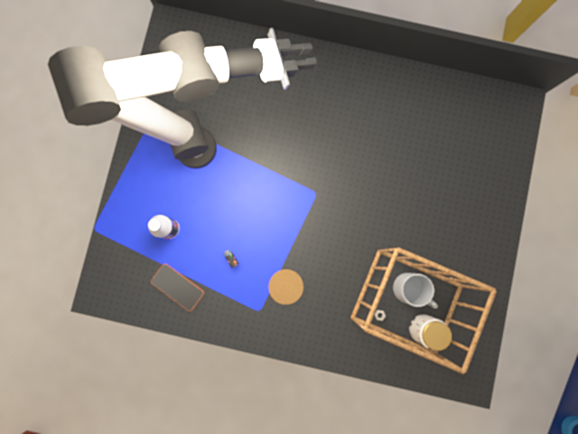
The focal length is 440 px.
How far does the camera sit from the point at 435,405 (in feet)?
6.850

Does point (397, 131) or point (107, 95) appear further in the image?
point (397, 131)

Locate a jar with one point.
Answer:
(431,333)

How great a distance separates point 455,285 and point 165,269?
83.2 centimetres

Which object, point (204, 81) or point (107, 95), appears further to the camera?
point (204, 81)

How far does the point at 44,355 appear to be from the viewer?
2.099m

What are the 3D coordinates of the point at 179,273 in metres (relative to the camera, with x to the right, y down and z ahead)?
(-0.315, 0.162, 1.273)

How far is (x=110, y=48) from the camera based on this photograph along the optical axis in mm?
2246

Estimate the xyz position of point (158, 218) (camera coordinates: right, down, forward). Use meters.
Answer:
(-0.344, 0.004, 1.171)

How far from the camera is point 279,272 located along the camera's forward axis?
1278mm

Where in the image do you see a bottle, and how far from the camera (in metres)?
[163, 227], 1.167 metres

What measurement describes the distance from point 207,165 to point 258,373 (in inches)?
47.21

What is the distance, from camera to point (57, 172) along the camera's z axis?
2.183m

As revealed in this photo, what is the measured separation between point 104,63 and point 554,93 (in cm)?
224.3

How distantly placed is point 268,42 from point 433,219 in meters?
0.703

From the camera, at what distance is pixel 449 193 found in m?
1.307

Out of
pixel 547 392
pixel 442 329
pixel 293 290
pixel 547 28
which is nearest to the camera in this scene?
pixel 442 329

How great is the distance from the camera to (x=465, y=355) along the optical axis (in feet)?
4.142

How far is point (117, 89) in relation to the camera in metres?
0.771

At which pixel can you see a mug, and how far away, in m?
(414, 289), 1.276 m

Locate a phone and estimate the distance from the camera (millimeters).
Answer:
[177, 287], 1268 millimeters
